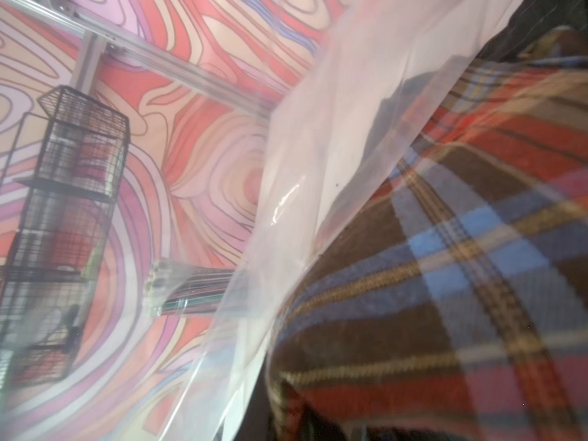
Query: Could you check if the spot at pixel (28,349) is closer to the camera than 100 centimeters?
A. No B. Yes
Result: B.
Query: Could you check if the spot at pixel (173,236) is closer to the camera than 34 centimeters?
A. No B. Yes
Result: A.
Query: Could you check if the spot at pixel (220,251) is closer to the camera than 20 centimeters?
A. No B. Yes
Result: A.
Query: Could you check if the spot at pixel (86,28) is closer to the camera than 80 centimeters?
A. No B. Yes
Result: B.
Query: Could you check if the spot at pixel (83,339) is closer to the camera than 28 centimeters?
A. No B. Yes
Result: A.
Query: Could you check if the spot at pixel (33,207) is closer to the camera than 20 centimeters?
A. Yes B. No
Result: B.
